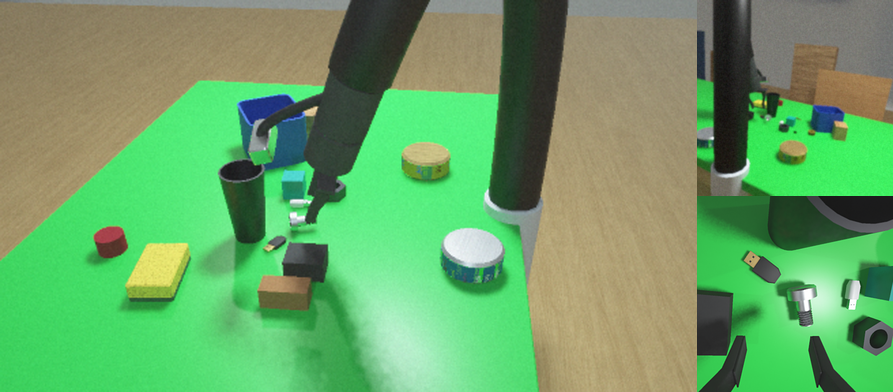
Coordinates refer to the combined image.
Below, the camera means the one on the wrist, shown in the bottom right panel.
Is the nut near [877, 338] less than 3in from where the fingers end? Nope
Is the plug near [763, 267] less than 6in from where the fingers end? Yep
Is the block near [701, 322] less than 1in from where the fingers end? Nope
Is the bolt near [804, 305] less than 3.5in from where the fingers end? Yep
